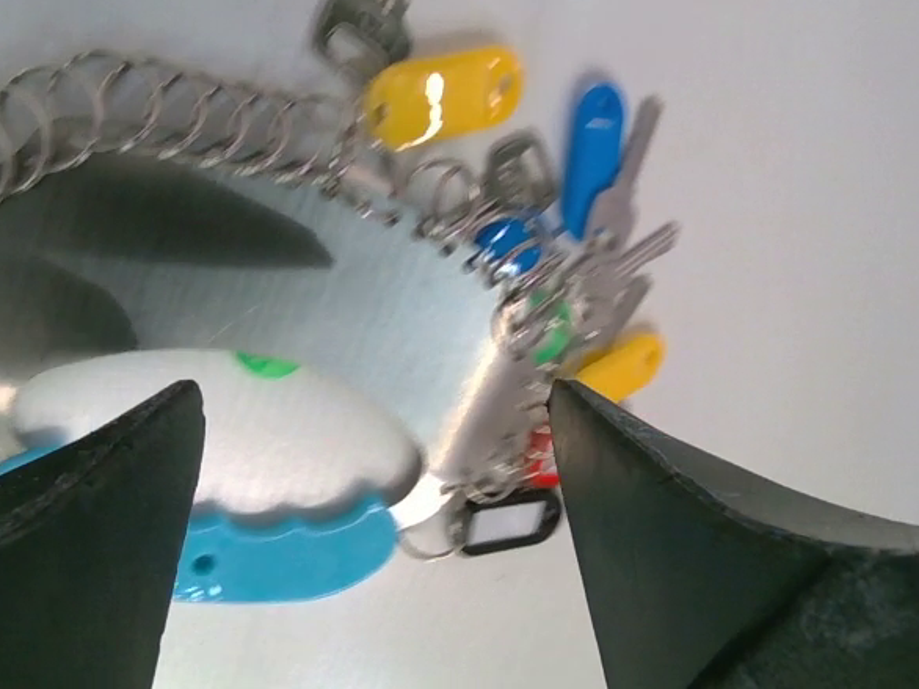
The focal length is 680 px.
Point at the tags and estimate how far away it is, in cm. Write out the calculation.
Location: (446, 91)
Endpoints: (435, 55), (455, 137)
Apparent span = √((455 − 435)² + (137 − 55)²) = 84 px
Physical span ≈ 2.1 cm
Depth = focal length × physical span ÷ apparent span = 680 × 2.1 ÷ 84 = 17.0 cm
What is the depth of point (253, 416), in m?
0.182
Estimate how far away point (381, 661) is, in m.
0.225
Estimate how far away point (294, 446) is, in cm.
19.0
